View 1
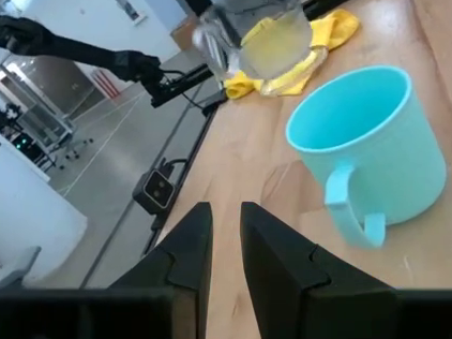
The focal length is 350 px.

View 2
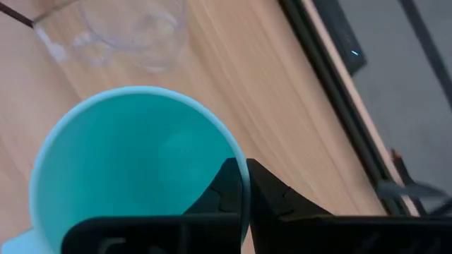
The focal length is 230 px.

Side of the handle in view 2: left.
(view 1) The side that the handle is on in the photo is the right.
